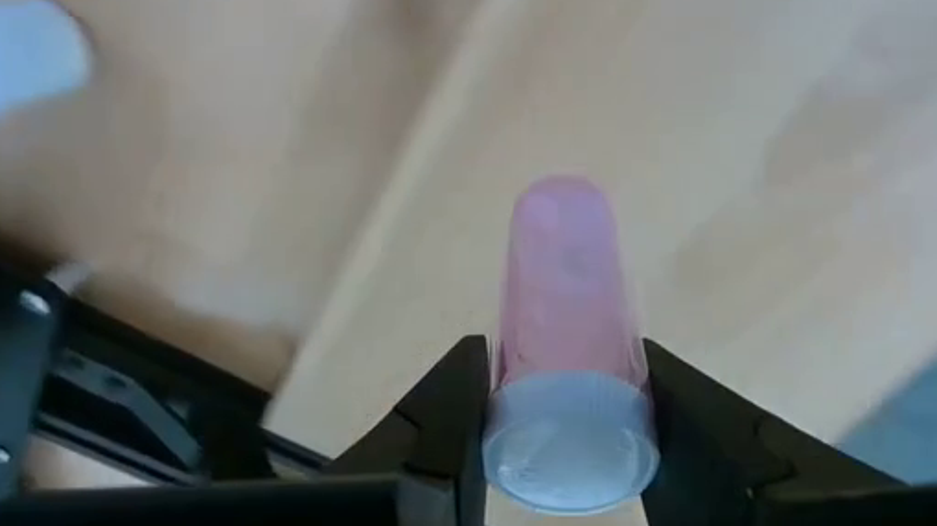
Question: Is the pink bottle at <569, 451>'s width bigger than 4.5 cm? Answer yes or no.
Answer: no

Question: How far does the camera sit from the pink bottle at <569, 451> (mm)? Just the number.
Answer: 82

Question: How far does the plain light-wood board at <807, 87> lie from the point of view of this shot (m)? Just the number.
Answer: 0.169

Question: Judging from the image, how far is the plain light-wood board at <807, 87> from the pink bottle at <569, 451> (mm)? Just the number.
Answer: 139

